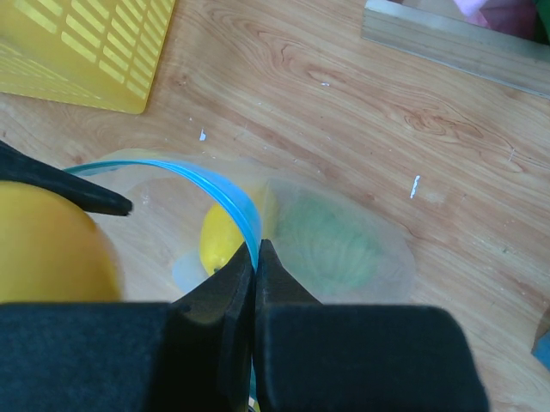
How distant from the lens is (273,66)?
404 mm

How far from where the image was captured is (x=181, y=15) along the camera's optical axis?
43.8 cm

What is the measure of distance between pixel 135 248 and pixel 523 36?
486mm

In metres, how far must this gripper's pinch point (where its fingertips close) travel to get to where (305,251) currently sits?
0.21

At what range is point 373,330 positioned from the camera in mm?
32

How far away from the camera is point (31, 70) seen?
12.70 inches

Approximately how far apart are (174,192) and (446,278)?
1.033 feet

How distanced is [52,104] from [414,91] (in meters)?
0.47

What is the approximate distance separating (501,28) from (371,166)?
189mm

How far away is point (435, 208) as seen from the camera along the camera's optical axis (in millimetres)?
349

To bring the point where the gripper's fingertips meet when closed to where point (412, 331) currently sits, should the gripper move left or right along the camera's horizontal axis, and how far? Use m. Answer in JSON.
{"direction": "right", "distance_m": 0.020}

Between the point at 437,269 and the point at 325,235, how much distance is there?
0.12 metres

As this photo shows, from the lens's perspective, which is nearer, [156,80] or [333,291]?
[333,291]

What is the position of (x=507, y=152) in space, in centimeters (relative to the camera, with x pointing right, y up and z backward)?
(24.4, 5.4, -34.4)

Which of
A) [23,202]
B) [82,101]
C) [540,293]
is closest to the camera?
[23,202]

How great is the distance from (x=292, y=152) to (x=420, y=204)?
150mm

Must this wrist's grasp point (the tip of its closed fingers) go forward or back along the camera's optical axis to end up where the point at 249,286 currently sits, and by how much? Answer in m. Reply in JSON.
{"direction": "back", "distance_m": 0.053}

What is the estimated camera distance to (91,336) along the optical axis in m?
0.03

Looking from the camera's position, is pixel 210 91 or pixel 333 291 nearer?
pixel 333 291

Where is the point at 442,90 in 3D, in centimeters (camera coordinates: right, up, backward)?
(18.7, 12.5, -36.5)

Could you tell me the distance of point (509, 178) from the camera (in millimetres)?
340

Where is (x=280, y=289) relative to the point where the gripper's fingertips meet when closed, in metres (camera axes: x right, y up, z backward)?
(0.009, -0.003, 0.061)

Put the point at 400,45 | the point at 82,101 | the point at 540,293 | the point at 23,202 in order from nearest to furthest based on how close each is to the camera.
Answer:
the point at 23,202
the point at 540,293
the point at 400,45
the point at 82,101

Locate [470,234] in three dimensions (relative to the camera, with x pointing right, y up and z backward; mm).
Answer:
(203, -32, -339)

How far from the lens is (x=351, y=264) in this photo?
34.9 centimetres

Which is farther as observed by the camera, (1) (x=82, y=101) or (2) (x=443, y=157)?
(1) (x=82, y=101)

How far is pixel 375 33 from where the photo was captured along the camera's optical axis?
368mm
